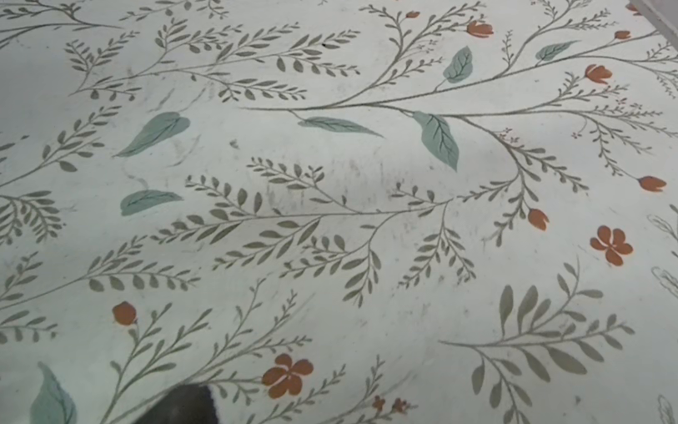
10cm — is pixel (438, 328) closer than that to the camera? No.
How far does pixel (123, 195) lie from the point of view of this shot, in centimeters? Its depth is about 26.7cm.
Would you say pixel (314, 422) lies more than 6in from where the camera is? Yes.
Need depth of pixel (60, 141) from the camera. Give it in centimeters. It's roughly 29.2cm from the lens.
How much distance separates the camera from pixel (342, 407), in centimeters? Maybe 19.7cm.
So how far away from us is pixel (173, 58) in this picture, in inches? Roughly 12.7in from the viewpoint.
